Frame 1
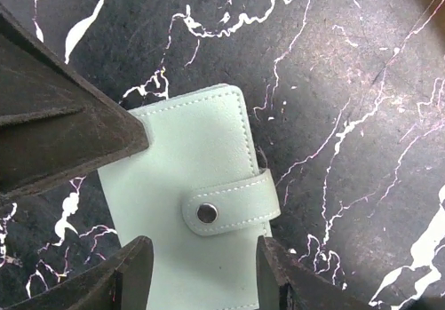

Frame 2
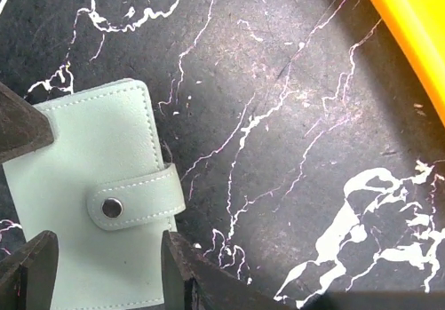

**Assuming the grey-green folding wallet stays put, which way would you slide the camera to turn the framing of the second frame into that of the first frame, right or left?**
left

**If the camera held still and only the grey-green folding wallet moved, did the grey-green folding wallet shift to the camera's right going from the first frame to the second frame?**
no

